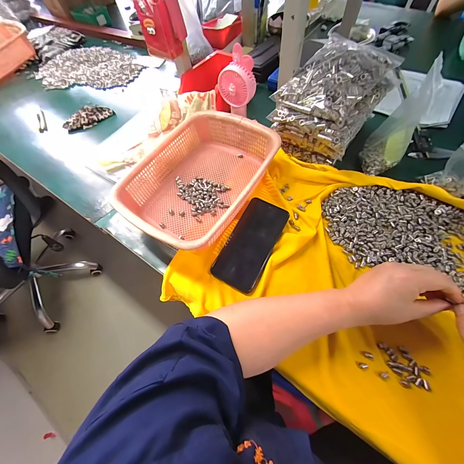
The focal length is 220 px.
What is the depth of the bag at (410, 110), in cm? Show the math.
Edge pixels: (442, 79), (363, 172)
True size across the line of sight ≈ 22.7 cm
Apparent size = √((442 − 363)² + (172 − 79)²) = 122 px
Depth = focal length × true size / apparent size = 220 × 22.7 / 122 = 40.9 cm
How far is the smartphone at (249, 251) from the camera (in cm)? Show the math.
Edge pixels: (273, 204), (228, 285)
True size across the line of sight ≈ 16.2 cm
Apparent size = √((273 − 228)² + (285 − 204)²) = 93 px
Depth = focal length × true size / apparent size = 220 × 16.2 / 93 = 38.3 cm
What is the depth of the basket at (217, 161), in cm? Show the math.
Edge pixels: (145, 233), (257, 121)
True size across the line of sight ≈ 30.6 cm
Apparent size = √((257 − 145)² + (233 − 121)²) = 158 px
Depth = focal length × true size / apparent size = 220 × 30.6 / 158 = 42.6 cm
